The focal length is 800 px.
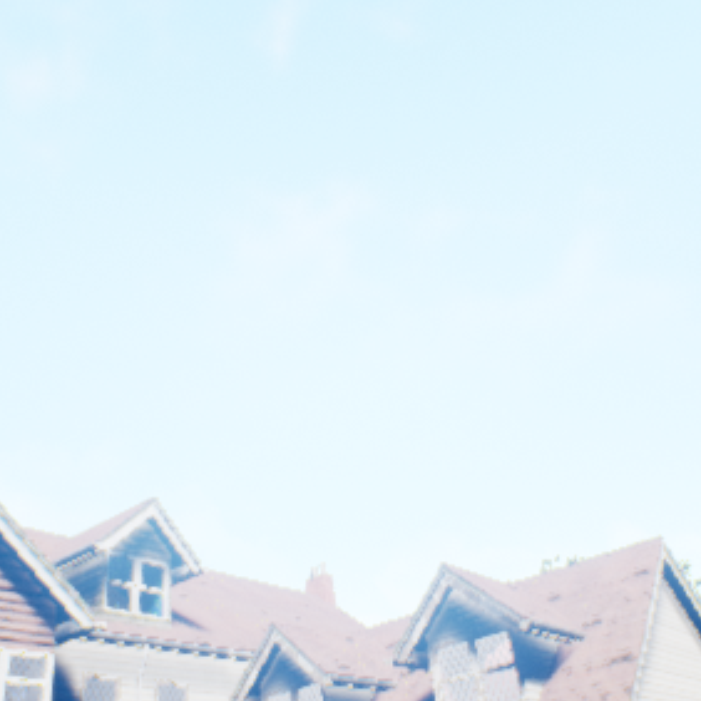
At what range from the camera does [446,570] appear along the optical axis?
1641 cm

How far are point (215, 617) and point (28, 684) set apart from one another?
704 cm

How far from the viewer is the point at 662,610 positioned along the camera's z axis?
18548mm

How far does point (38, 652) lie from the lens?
611 inches

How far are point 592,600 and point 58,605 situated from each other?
38.5ft

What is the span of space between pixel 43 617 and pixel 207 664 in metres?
5.51

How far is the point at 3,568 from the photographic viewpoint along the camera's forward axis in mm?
15771

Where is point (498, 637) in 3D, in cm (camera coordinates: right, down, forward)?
(349, 679, 1832)

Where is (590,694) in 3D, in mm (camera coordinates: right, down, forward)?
(4450, 6403, 14330)

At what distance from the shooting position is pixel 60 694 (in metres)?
16.7

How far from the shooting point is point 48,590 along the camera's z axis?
1616 centimetres

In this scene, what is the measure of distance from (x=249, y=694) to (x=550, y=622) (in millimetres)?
7901

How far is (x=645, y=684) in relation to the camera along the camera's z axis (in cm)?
1577

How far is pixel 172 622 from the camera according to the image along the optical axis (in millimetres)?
20540

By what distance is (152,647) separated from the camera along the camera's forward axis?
18835 mm

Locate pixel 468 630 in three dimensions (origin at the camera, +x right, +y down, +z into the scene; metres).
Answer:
(2.47, 5.85, 16.22)
